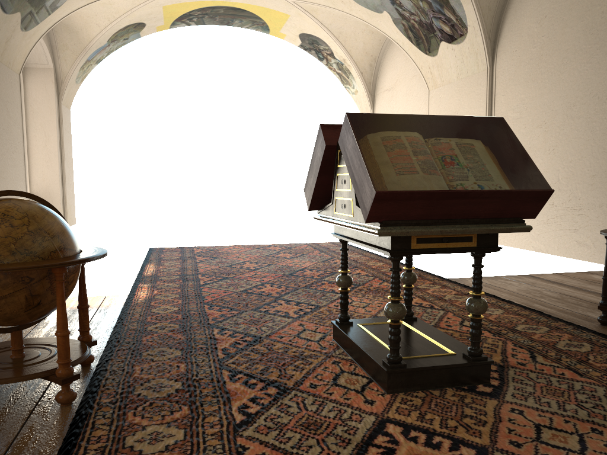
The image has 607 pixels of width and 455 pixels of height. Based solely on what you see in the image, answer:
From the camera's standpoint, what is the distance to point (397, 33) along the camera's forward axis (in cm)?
1527

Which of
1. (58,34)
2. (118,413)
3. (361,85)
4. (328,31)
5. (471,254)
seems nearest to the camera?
(118,413)

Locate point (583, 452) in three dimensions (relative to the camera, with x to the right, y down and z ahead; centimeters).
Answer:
(152, 116, 284)

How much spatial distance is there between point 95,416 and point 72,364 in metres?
0.55

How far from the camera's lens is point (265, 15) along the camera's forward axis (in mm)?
18522

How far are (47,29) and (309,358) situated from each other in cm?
1281

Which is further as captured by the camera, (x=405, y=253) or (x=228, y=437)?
(x=405, y=253)

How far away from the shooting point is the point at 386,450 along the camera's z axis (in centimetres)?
287

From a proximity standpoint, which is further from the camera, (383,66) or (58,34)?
(383,66)

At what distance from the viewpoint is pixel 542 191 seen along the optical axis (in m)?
3.42

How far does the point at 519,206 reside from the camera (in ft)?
11.5

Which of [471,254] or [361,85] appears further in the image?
[361,85]

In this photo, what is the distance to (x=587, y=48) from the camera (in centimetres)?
967

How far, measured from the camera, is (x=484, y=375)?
380cm

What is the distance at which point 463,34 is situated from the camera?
1284cm

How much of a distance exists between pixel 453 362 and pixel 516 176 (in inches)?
53.9

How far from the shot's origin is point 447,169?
3.43m

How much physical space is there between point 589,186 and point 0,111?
1220cm

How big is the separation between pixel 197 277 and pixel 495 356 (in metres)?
5.01

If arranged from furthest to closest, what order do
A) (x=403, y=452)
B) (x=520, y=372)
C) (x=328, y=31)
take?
1. (x=328, y=31)
2. (x=520, y=372)
3. (x=403, y=452)

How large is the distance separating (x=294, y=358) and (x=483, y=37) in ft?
34.8

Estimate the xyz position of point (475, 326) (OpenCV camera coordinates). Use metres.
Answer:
(1.24, 0.64, 3.79)

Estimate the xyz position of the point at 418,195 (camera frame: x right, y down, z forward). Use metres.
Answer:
(0.71, -0.26, 3.25)
